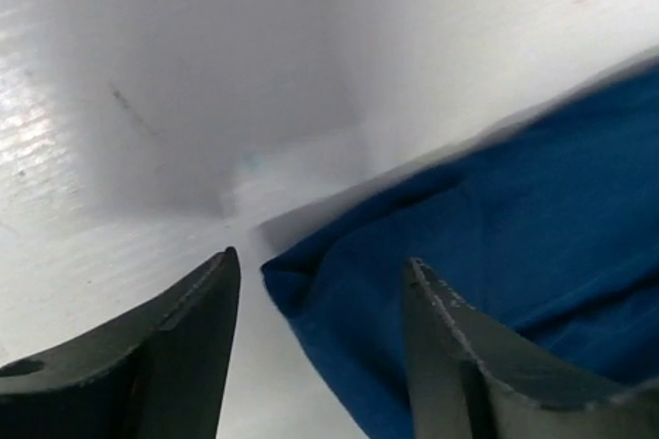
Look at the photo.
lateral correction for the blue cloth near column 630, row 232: right: 0.121 m
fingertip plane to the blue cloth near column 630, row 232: 0.054 m
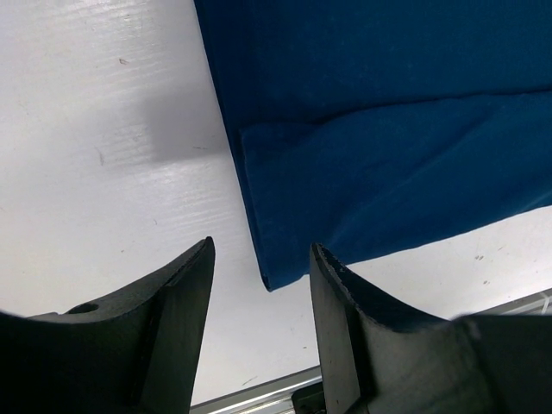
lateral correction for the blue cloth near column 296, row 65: right: 0.016 m
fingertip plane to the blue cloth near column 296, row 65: 0.095 m
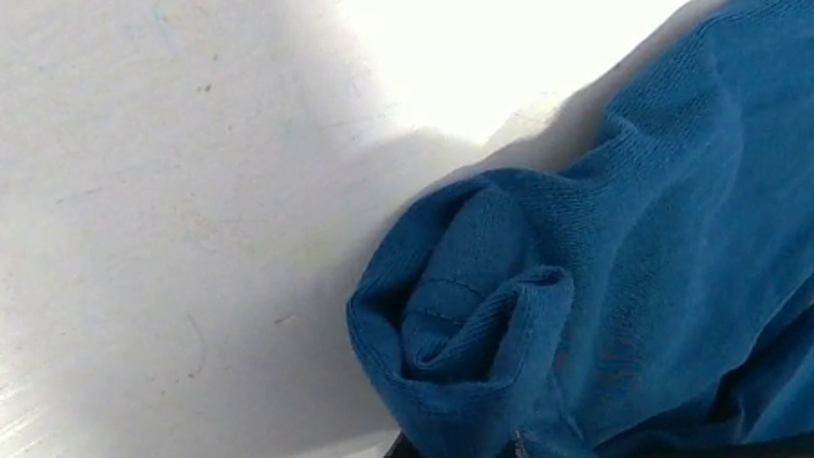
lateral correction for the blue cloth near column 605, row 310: right: 0.028 m
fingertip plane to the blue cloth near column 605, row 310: 0.018 m
